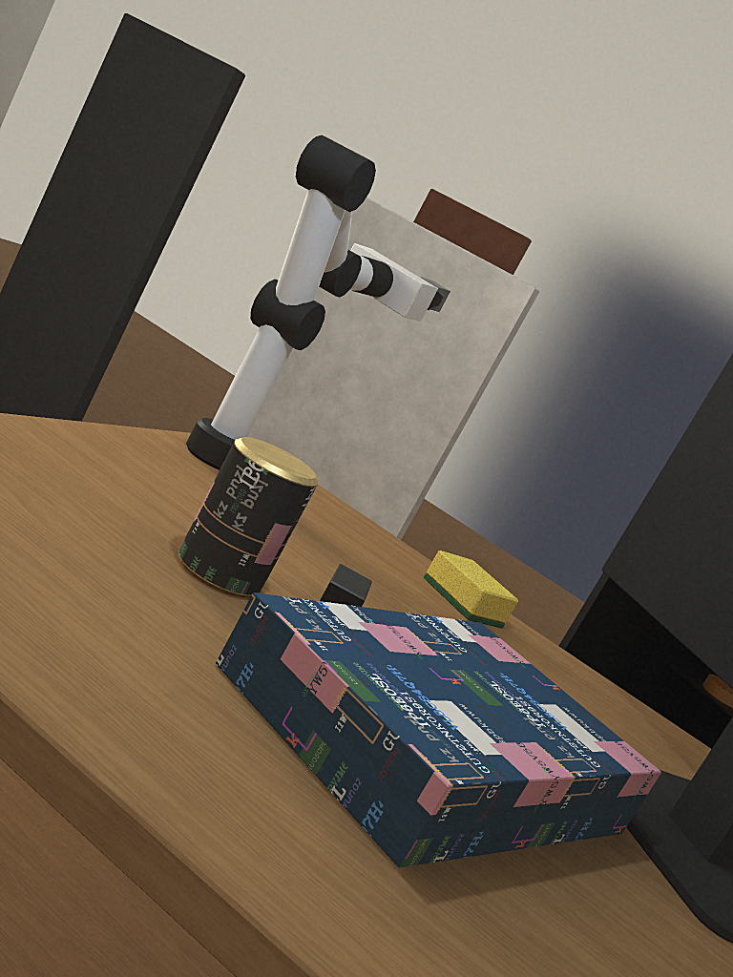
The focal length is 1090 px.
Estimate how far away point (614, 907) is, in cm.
69.7
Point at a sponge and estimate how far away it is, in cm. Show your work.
Position in the image: (471, 590)
Edges: (434, 558), (506, 620)
Size in pixels = √((506 - 434)² + (620 - 558)²) = 95 px
Actual size ≈ 10.0 cm
Distance = focal length × actual size / size in pixels = 1090 × 10.0 / 95 = 114.7 cm
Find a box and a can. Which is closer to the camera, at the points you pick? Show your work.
Box: at (432, 730), depth ≈ 65.7 cm
Can: at (247, 517), depth ≈ 83.7 cm
Comparison: 65.7 < 83.7
Closer to the camera: box
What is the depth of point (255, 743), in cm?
65.9
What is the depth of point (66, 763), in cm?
55.2
